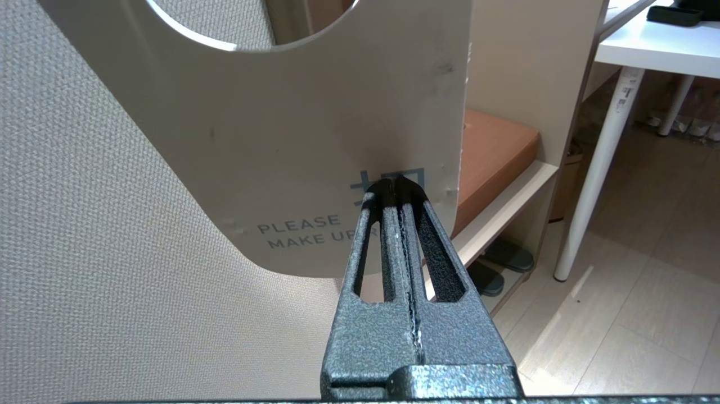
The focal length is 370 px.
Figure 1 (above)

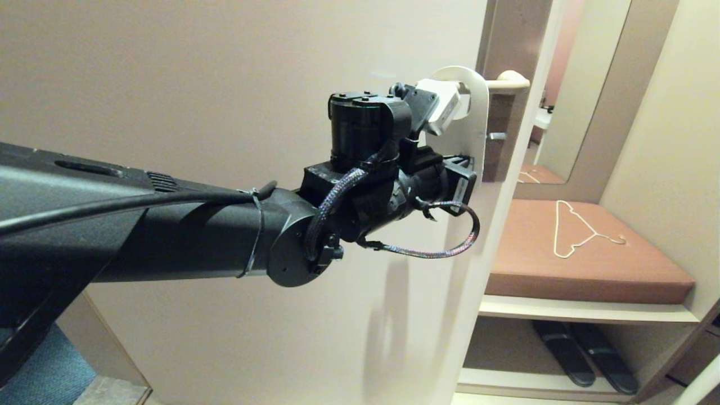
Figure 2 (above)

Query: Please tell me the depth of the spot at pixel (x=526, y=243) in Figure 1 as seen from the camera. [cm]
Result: About 105.7 cm.
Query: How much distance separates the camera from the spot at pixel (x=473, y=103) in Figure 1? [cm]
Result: About 96.0 cm.
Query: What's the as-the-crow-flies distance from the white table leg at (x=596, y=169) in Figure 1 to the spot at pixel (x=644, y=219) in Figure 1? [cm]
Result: About 57.0 cm.
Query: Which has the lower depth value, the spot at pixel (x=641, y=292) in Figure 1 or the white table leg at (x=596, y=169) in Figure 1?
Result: The white table leg at (x=596, y=169) in Figure 1.
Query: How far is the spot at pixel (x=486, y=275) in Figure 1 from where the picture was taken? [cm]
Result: About 104.9 cm.
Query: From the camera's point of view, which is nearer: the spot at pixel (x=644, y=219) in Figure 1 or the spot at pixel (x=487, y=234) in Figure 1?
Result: The spot at pixel (x=487, y=234) in Figure 1.
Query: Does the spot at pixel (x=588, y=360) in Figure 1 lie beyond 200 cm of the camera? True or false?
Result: False.
